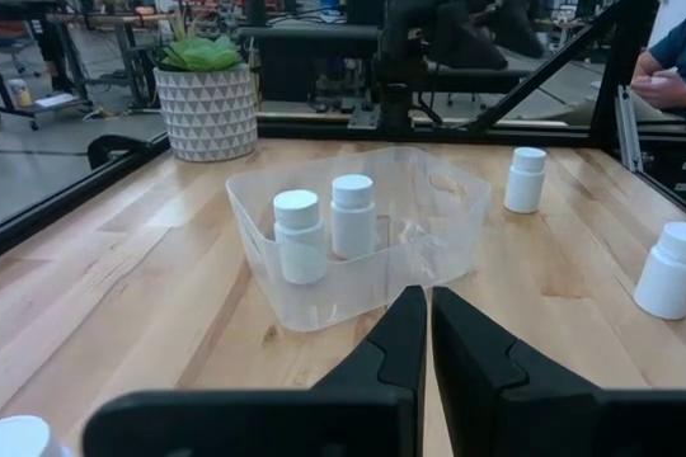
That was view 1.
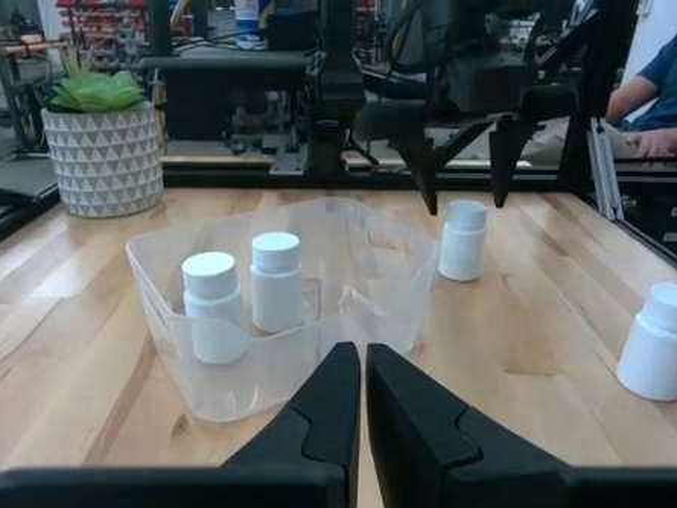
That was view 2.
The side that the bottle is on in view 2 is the right.
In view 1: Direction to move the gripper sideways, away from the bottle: left.
